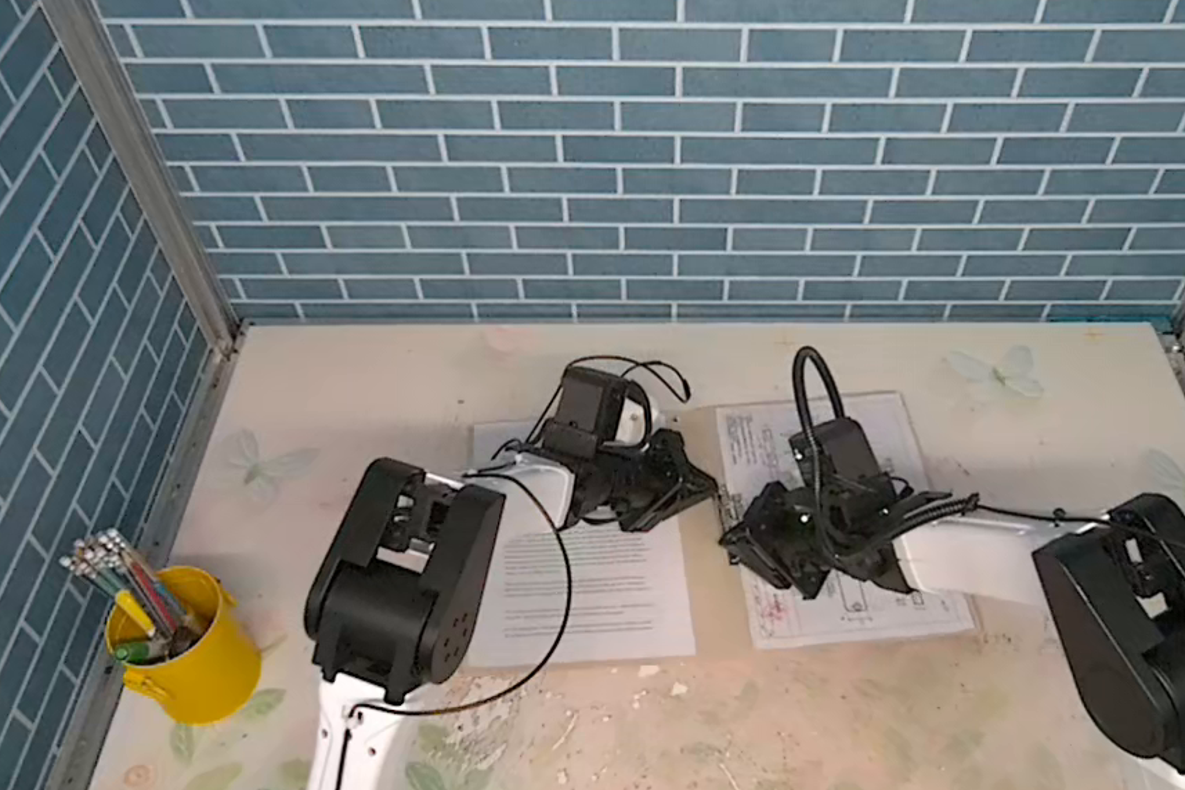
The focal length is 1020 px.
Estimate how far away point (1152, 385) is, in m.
1.216
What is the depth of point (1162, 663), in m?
0.555
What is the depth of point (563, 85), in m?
1.037
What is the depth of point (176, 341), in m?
1.185
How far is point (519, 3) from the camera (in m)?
0.962
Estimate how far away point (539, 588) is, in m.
0.995
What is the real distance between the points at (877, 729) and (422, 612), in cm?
47.6
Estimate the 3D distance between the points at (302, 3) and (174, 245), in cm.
35.2
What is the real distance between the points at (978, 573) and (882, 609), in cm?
31.6
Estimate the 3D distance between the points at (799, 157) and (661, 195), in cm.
15.8
